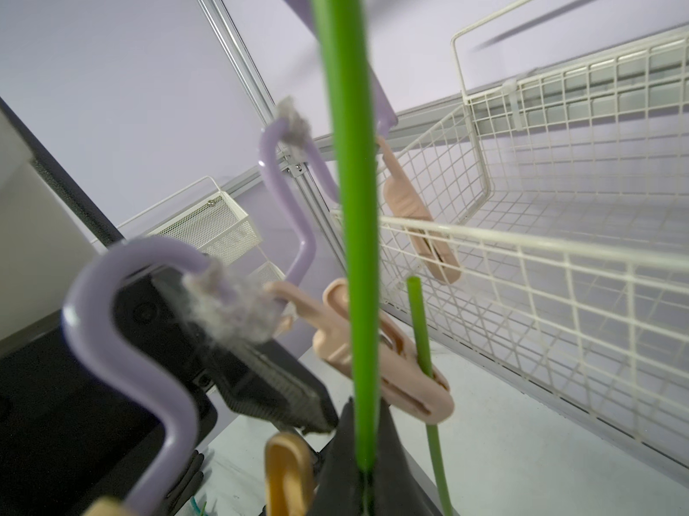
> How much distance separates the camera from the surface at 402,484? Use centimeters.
6.1 cm
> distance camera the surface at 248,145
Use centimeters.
61.6 cm
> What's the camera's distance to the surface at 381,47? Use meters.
0.299 m
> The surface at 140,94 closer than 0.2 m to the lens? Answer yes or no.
No
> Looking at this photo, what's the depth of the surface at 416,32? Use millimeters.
258 mm
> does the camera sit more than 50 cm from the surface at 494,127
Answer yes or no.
No
